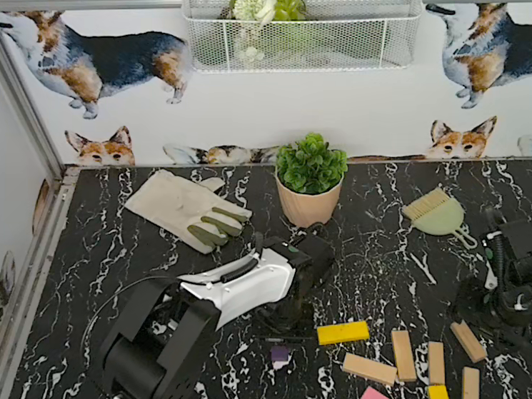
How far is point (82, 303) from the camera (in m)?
1.02
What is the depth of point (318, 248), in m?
0.82
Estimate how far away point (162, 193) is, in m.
1.18
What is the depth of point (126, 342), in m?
0.55
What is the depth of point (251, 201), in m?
1.18
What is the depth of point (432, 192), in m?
1.18
